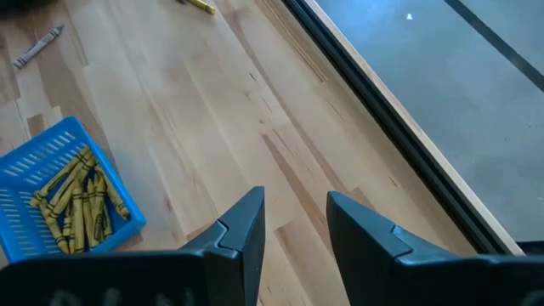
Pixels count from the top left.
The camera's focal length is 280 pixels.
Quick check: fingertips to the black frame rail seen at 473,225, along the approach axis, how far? 16.0 cm.
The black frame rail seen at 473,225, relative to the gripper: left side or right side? Right.
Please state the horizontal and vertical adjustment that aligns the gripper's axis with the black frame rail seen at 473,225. Right: 20.6 cm; down: 12.6 cm.
